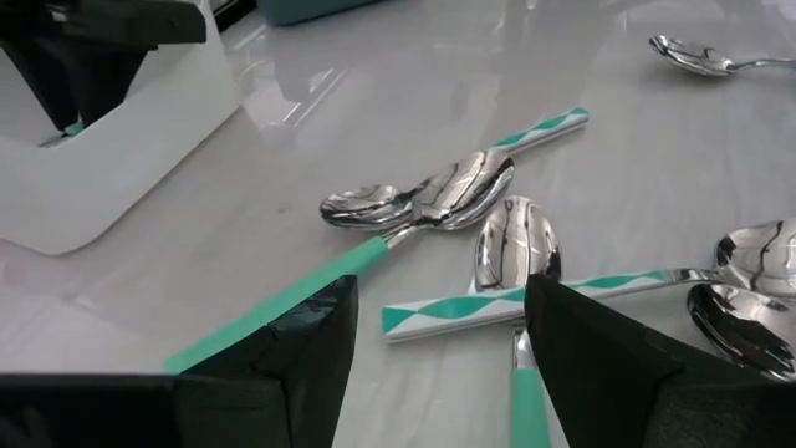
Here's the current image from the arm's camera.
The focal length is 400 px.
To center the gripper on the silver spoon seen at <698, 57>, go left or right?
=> Right!
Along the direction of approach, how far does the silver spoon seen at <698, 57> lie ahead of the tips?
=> That'd be 19.3 centimeters.
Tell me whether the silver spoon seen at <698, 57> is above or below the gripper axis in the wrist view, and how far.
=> Go 7.1 centimeters up.
